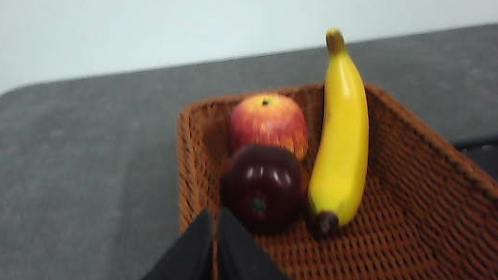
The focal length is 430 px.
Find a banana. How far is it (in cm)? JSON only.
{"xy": [335, 188], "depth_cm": 30.2}
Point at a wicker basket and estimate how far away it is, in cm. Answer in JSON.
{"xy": [418, 270], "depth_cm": 28.1}
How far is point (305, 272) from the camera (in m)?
0.289
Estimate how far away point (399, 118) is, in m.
0.360
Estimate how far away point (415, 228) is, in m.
0.315
